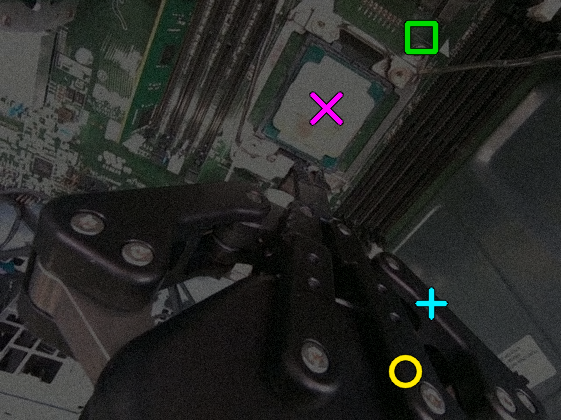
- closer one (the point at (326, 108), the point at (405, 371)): The point at (405, 371)
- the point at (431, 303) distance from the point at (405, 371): 1.7 in
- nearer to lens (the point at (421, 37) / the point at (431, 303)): The point at (431, 303)
